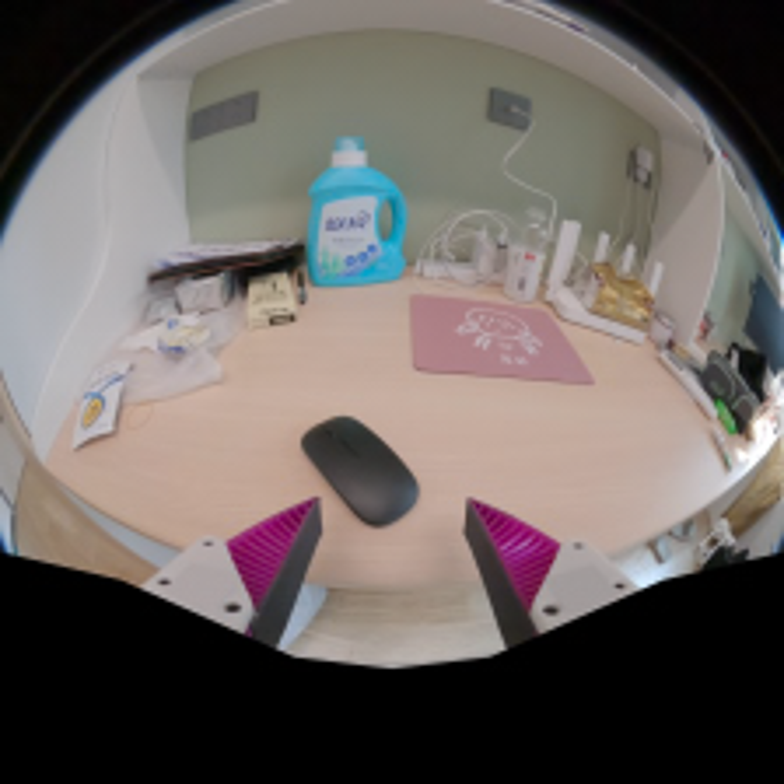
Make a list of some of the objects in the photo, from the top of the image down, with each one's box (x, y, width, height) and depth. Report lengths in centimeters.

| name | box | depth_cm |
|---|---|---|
| blue detergent bottle | [308, 136, 98, 151] | 47.3 |
| clear plastic bottle | [504, 206, 46, 95] | 48.7 |
| gold foil package | [581, 262, 73, 70] | 43.9 |
| beige small box | [248, 273, 50, 56] | 41.6 |
| pink mouse pad | [410, 294, 185, 91] | 41.2 |
| clear plastic bag | [112, 298, 133, 108] | 30.9 |
| white packet | [119, 315, 81, 39] | 36.5 |
| black computer mouse | [301, 416, 119, 109] | 22.0 |

